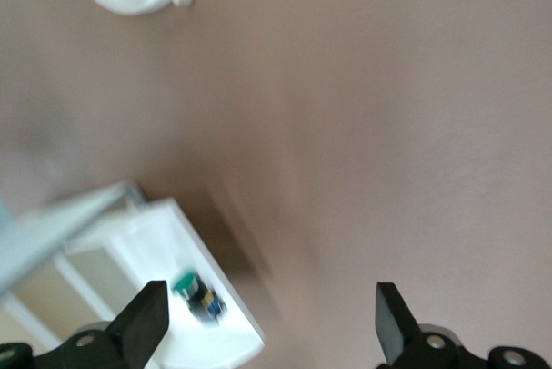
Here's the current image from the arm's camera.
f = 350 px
Operator: Looking down the gripper's axis, how far ahead of the tips is the button @ (197, 293), in cm?
Robot: 31.6 cm
Operator: what sideways move puts the gripper in line with the button @ (197, 293), in cm?
Robot: 12.5 cm left
